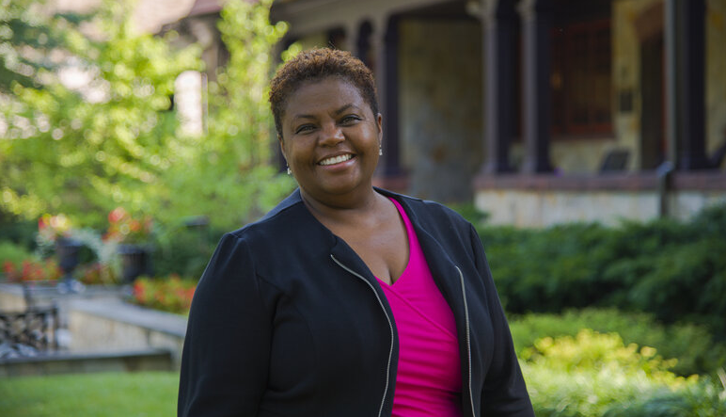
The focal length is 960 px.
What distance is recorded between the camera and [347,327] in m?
2.08

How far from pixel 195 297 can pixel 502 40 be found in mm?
11664

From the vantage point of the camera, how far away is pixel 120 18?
16096mm

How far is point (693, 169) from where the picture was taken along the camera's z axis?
10.3 metres

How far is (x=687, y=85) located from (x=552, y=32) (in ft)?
20.2

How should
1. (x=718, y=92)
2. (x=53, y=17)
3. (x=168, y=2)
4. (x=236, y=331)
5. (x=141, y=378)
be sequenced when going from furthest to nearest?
(x=168, y=2)
(x=53, y=17)
(x=718, y=92)
(x=141, y=378)
(x=236, y=331)

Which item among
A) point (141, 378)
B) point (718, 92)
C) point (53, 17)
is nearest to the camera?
point (141, 378)

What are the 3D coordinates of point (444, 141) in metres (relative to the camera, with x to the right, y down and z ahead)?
(1.45, -1.19, 17.05)

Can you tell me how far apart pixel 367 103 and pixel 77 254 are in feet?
45.5

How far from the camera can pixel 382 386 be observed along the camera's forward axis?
2.10 metres

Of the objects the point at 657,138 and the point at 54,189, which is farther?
the point at 54,189

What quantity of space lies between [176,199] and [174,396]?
229 inches

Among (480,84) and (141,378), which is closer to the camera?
(141,378)

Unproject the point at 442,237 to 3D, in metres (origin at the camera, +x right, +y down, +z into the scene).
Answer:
(0.20, 0.07, 2.44)

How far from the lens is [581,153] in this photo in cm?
1570

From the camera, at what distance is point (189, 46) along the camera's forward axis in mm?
18360

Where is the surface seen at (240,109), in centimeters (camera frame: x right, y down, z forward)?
(-164, -132, 1278)

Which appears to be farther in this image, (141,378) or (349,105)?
(141,378)

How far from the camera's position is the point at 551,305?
829 centimetres

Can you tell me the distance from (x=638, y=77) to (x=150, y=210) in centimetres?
746

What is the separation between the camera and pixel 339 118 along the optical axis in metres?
2.28

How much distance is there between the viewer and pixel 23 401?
7348 millimetres

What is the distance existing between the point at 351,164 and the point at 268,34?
10.9 m
